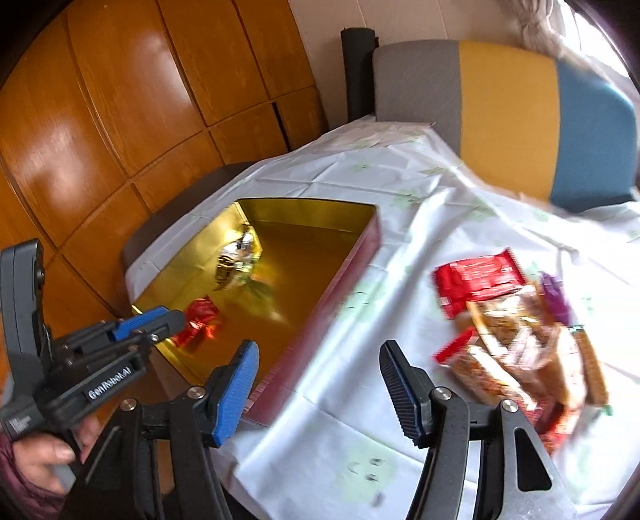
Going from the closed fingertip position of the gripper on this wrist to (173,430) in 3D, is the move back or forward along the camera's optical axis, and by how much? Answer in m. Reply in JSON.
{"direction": "back", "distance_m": 0.079}

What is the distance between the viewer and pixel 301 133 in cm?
119.7

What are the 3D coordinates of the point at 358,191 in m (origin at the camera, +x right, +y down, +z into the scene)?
(0.071, -0.155, 0.413)

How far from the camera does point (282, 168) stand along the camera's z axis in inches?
23.34

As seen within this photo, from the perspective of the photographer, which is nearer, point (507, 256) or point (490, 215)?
point (507, 256)

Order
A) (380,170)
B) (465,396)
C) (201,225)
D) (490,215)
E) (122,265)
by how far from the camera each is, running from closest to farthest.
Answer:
(465,396) < (490,215) < (380,170) < (201,225) < (122,265)

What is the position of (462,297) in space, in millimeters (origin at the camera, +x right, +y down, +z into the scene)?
(146, 18, 218)

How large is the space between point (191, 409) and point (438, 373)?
196 mm

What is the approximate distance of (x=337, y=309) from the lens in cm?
23.5

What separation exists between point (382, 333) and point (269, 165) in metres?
0.59

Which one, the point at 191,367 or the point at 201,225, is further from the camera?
the point at 201,225

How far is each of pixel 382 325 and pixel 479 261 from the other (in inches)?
5.35

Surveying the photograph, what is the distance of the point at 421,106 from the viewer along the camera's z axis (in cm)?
69.6

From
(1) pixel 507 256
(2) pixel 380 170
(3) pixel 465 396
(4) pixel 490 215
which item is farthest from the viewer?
(2) pixel 380 170

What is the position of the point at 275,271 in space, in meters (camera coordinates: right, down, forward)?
(-0.057, -0.011, 0.328)

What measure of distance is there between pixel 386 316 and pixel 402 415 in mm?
176

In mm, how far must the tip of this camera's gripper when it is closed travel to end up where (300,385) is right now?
104

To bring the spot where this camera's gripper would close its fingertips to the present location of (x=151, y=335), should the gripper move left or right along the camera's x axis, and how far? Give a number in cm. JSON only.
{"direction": "left", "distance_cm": 12.2}

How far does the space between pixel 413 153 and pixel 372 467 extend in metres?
0.57

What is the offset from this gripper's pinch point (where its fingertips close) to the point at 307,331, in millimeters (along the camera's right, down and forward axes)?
(-10, 5, 65)

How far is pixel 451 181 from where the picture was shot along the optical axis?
14.26 inches

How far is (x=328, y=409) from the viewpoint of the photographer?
19.3 cm

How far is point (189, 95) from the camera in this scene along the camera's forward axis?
67.1 cm

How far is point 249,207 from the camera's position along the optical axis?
417 mm

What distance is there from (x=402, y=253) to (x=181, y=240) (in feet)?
1.53

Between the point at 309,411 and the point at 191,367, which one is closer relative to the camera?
the point at 309,411

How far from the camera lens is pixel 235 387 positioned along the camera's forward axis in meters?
0.08
